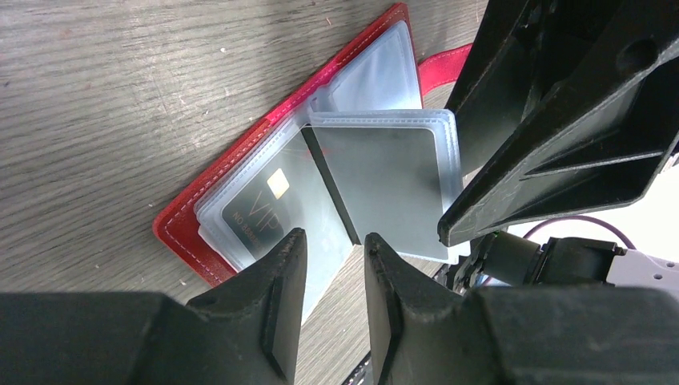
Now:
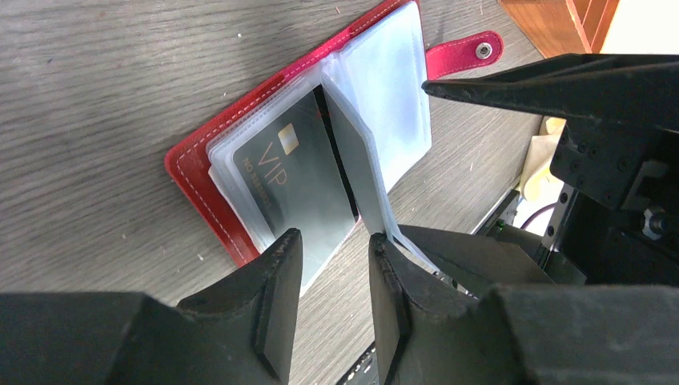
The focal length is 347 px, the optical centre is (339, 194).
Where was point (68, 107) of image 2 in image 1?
[30, 133]
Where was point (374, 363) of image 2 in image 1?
[368, 375]
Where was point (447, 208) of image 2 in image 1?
hidden
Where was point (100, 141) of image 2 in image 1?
[68, 168]
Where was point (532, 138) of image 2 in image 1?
hidden
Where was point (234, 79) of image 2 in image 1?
[217, 96]
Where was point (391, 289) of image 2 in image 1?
on the gripper
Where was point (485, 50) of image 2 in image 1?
hidden
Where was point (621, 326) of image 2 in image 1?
on the gripper
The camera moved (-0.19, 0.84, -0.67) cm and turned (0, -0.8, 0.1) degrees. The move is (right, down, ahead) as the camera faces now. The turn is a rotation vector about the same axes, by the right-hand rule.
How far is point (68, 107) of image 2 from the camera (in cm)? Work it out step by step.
Same point in image 1: (30, 133)
Lens distortion: small
Without the rotation = (30, 133) rotated by (0, 0.8, -0.1) degrees = (38, 134)
Parallax in x = 38 − 68 = -30 px
Pixels from centre = 38 − 339 = -301 px
Depth = (focal length × move right − pixels from centre × move ahead) / parallax = (347 × (-0.19) − (-301) × (-0.67)) / (-30) = (-65.93 − 201.67) / (-30) = -267.6 / (-30) = 8.9 cm
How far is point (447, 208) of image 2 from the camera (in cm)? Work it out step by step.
Same point in image 1: hidden, so can't triangulate
Estimated depth ≈ 33.1 cm
